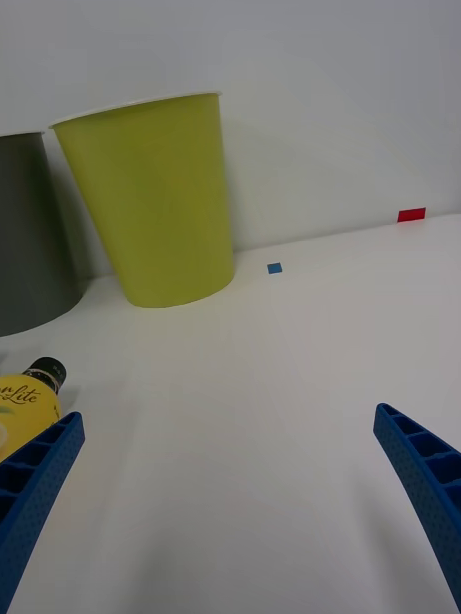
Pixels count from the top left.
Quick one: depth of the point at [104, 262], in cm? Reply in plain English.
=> About 64.7 cm.
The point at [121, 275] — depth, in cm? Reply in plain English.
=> It's about 50.2 cm away.
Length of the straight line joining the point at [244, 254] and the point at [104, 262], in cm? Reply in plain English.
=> Looks like 23.1 cm.
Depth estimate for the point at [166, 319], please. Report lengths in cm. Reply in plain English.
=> It's 46.5 cm away.
